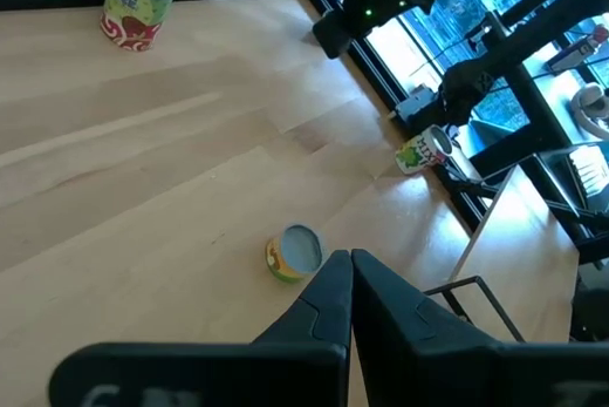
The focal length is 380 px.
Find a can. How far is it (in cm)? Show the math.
Position in the image: (136, 2)
Endpoints: (101, 18), (164, 18)
Size in the image = 164 - 101 = 63 px
Real size: about 7.2 cm
Distance from the camera = focal length * real size / size in the image = 380 * 7.2 / 63 = 43.4 cm
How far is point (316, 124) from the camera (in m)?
0.617
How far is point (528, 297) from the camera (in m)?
0.487
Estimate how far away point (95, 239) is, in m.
0.347
